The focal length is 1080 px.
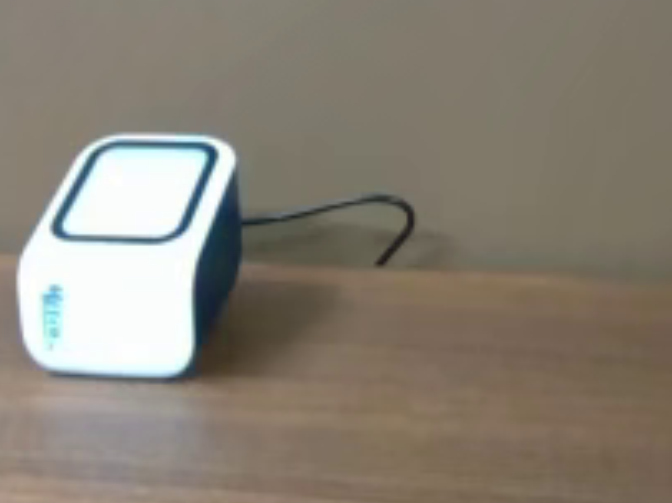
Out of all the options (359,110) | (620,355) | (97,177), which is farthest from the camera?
(359,110)

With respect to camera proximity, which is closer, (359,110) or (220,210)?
(220,210)

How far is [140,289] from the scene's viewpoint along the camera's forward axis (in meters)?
0.51

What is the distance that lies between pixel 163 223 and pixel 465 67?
0.19m

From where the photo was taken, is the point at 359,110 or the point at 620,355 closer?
the point at 620,355

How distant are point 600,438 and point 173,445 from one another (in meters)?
0.19

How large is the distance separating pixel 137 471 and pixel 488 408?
0.16 meters

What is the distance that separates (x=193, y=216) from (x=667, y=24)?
26.5 centimetres

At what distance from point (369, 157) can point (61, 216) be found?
0.18 meters

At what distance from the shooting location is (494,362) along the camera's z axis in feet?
1.72

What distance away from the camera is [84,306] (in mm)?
520

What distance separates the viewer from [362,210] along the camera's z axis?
0.64 meters

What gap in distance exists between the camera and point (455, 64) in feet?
1.95

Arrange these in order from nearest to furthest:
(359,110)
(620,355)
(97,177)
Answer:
(620,355), (97,177), (359,110)

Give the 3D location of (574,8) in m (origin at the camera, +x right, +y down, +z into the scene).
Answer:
(0.127, -0.129, 0.565)

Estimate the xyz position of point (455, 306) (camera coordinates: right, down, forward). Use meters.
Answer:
(0.066, 0.030, 0.581)

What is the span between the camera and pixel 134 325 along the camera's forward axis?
518mm

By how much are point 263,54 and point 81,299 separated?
0.602ft

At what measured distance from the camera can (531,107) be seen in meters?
0.59

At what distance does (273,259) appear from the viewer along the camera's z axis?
2.184 feet

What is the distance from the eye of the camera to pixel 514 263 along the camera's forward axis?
630 mm

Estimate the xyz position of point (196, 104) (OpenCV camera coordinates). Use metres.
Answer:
(-0.079, -0.085, 0.638)
